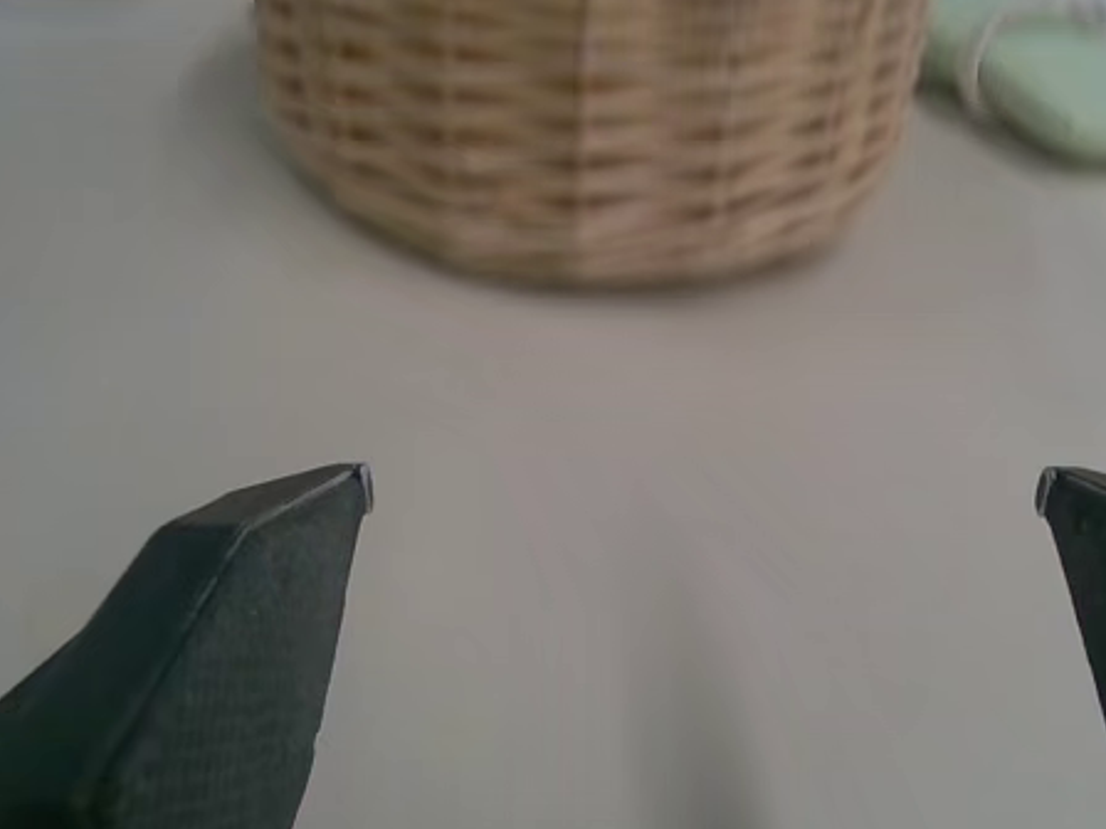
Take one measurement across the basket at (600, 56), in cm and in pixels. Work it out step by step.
Real span: about 18.3 cm
Opposite edges: (257, 56), (919, 56)
Span in the image = 919 - 257 = 662 px
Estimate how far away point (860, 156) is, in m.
0.27
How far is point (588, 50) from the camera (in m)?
0.22
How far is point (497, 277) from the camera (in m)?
0.28
